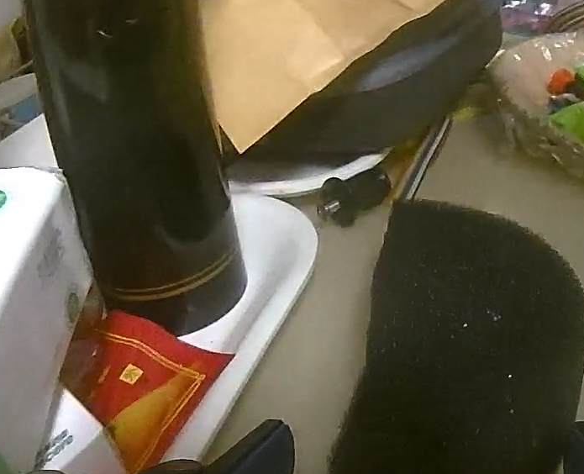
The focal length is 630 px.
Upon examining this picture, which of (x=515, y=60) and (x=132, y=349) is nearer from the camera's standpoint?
(x=132, y=349)

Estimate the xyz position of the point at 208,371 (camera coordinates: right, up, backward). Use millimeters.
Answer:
(-29, -45, -210)

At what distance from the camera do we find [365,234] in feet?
0.97

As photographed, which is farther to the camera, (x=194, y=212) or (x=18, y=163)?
(x=18, y=163)

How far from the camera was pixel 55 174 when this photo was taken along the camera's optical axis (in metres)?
0.17

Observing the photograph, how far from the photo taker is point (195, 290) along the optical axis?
0.797 feet

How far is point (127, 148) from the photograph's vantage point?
0.22 metres

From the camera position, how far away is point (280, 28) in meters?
0.28

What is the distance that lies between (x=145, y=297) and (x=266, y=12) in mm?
147

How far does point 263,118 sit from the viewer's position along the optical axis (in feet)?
0.89

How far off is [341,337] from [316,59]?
4.86 inches

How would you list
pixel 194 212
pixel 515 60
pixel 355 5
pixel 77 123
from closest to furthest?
pixel 77 123 < pixel 194 212 < pixel 355 5 < pixel 515 60

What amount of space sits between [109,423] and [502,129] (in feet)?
0.92

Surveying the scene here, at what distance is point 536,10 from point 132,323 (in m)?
0.49

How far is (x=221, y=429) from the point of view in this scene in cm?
19.9

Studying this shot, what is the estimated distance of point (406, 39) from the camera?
30.5 centimetres

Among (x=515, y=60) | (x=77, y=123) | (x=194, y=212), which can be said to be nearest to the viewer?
(x=77, y=123)

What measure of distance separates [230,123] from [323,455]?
154 millimetres

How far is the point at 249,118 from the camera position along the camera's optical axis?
10.82 inches

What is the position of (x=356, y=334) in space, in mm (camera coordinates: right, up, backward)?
(25, -38, -239)

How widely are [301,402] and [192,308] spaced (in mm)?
61

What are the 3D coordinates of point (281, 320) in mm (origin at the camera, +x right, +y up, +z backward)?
(-4, -30, -227)

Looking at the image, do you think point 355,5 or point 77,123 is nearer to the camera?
point 77,123
